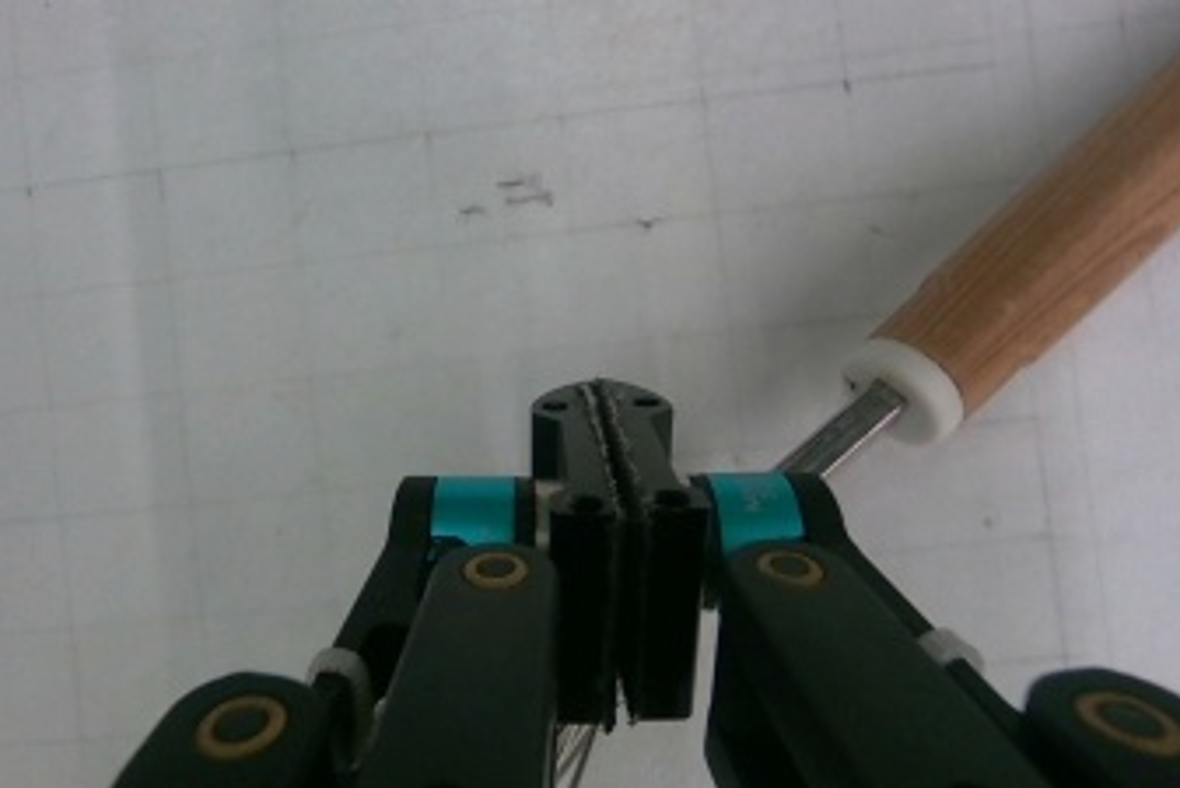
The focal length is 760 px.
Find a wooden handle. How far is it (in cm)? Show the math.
Pixel: (1129, 183)
Edges: (1059, 162), (1147, 258)
Apparent span = √((1147 − 1059)² + (258 − 162)²) = 130 px
Real span ≈ 1.8 cm
Depth = focal length × real span ÷ apparent span = 760 × 1.8 ÷ 130 = 10.5 cm
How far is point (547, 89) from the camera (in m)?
0.126
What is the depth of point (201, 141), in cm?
12.9
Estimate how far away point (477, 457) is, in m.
0.125
